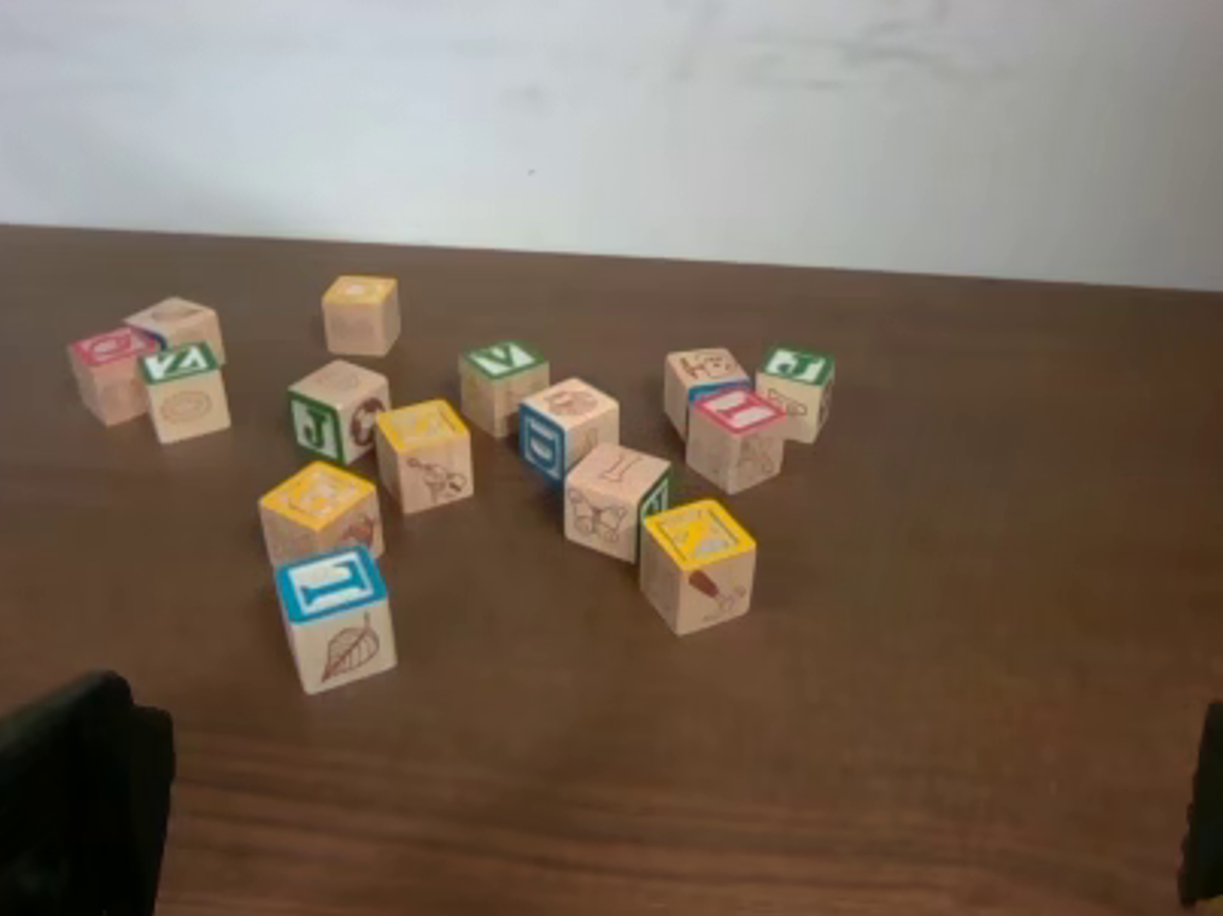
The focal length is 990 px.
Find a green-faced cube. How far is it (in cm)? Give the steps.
Location: (502, 371)
Opposite edges: (503, 344), (503, 435)
Size in the image = 435 − 344 = 91 px
True size ≈ 4.1 cm
Distance from the camera = focal length × true size / size in the image = 990 × 4.1 / 91 = 44.6 cm
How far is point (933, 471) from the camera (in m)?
0.43
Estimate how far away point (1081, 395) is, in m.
0.49
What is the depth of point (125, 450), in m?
0.42
